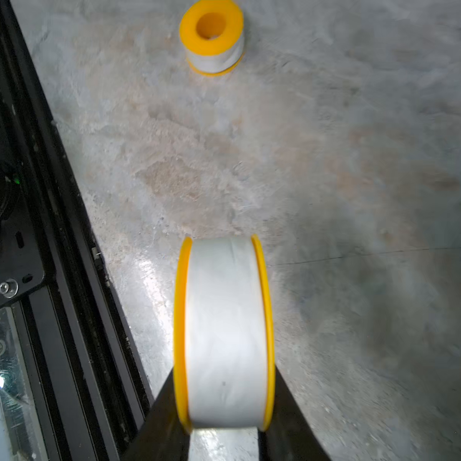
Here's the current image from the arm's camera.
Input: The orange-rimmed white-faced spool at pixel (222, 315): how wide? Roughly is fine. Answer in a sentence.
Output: In reality, the orange-rimmed white-faced spool at pixel (222, 315) is 0.03 metres wide.
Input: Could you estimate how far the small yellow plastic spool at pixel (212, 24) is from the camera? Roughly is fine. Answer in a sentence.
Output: The camera is separated from the small yellow plastic spool at pixel (212, 24) by 0.23 metres.
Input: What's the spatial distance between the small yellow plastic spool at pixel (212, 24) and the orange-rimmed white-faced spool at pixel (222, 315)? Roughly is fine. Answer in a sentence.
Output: A straight line from the small yellow plastic spool at pixel (212, 24) to the orange-rimmed white-faced spool at pixel (222, 315) would be 0.25 metres long.
